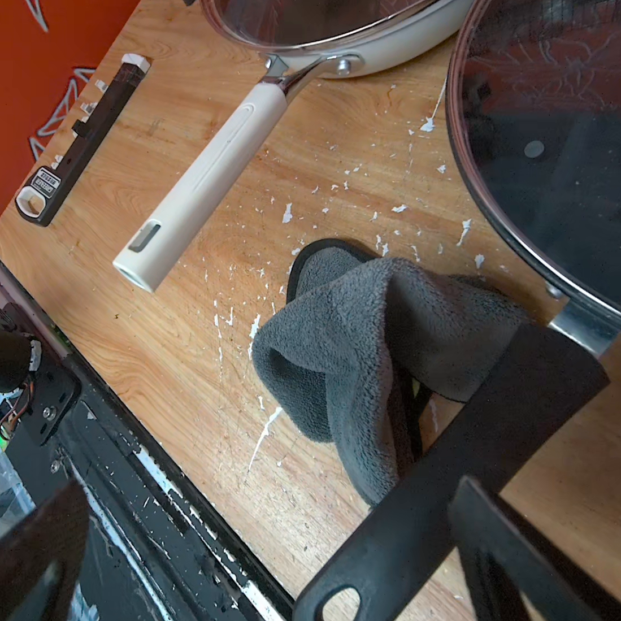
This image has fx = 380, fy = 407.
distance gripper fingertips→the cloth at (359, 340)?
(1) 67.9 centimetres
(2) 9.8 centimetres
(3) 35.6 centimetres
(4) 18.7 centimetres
2
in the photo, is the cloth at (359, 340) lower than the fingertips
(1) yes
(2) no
2
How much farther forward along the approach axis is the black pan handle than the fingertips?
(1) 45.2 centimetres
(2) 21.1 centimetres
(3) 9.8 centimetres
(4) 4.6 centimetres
4
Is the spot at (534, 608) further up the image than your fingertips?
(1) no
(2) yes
1
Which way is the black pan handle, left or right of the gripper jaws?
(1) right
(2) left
1
